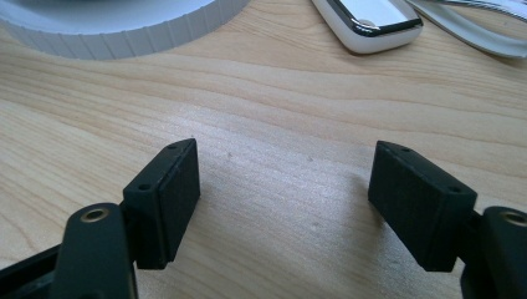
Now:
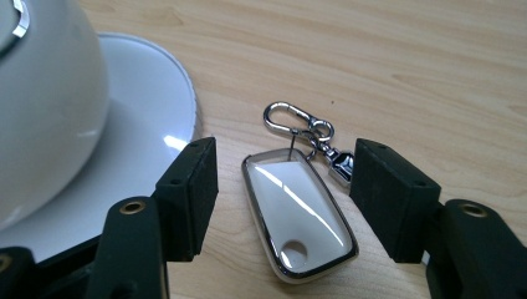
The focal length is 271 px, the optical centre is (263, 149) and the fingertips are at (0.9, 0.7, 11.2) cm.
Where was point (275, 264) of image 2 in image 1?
[349, 32]
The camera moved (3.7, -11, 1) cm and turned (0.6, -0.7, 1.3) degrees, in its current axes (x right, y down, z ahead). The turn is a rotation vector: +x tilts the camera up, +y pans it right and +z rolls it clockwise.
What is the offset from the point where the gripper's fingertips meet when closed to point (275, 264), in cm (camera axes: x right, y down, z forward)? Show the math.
In image 1: (349, 32)
Lens distortion: small
Corrected for the turn = (349, 32) rotated by (-0.6, 0.7, -1.3) degrees = (350, 33)
Disparity in y = 33 − 264 = -231 px
Pixels from centre = 33 − 149 = -116 px
Depth = (focal length × move down − pixels from centre × move ahead) / disparity = (271 × (-11) − (-116) × 1) / (-231) = (-2981 − (-116)) / (-231) = -2865 / (-231) = 12.4 cm
Right of the camera = (x − centre x) × depth / focal length = (275 − 263) × 12.4 / 271 = 0.5 cm
Down from the camera = (y − centre y) × depth / focal length = (264 − 149) × 12.4 / 271 = 5.3 cm
From the fingertips = (right, down, depth) − fingertips = (0.5, 5.3, 12.4) − (0.9, 0.7, 11.2) = (-0.4, 4.6, 1.2) cm
Would closing now pinch that exact spot? no
